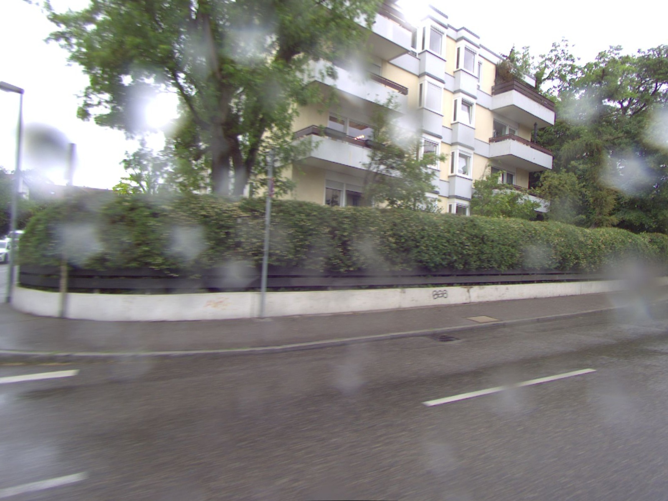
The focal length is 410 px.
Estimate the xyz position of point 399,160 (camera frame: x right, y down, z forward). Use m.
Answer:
(1.64, -2.15, 10.15)

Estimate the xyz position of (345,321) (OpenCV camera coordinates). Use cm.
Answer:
(26, 151, 909)

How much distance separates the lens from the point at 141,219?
756 centimetres

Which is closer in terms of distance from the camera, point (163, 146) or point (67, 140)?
point (67, 140)

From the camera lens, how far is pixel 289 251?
852cm

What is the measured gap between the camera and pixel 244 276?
815cm

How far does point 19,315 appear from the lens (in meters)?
7.97

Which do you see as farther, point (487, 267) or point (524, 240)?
point (524, 240)

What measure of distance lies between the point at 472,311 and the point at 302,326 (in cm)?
419

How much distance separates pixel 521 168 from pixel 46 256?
26.1 m

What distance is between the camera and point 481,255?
11.4 meters

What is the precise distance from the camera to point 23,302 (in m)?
8.62

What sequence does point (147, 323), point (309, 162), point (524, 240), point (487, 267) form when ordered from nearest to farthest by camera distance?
point (147, 323), point (487, 267), point (524, 240), point (309, 162)

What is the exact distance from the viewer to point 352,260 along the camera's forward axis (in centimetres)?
928

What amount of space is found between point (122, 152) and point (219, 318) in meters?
7.05

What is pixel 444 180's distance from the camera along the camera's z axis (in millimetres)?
21755

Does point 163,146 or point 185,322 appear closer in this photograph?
point 185,322

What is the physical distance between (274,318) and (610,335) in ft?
22.0

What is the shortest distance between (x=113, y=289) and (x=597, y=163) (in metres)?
22.2

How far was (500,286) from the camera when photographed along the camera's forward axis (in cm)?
1231

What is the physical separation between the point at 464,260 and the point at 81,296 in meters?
8.96

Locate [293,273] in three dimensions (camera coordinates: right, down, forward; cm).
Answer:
(-88, 48, 907)

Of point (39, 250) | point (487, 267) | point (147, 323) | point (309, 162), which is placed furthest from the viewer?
point (309, 162)
